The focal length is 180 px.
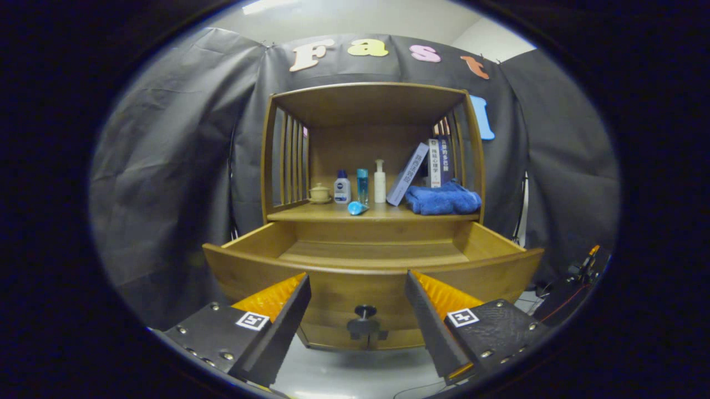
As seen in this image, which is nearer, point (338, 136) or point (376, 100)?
point (376, 100)

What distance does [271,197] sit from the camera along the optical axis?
1.424 ft

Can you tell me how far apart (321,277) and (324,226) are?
358 millimetres

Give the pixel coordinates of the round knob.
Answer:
[364, 311]

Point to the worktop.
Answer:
(383,213)

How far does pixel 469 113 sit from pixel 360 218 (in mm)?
428

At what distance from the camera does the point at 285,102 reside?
40.7cm

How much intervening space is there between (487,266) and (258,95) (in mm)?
1091

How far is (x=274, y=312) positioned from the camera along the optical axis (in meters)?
0.08

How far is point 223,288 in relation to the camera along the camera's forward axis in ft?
0.68

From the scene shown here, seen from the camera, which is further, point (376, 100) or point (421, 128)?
point (421, 128)

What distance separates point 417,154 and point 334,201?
1.200 feet

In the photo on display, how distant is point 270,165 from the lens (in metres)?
0.42

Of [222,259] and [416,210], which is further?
[416,210]

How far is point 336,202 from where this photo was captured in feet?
2.18

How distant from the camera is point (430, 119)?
0.57m

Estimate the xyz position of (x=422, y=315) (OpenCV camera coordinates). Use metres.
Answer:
(0.040, 0.078, 0.089)

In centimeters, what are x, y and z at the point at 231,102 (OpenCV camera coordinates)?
(-59.1, -55.7, 54.2)

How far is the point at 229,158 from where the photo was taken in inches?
25.08
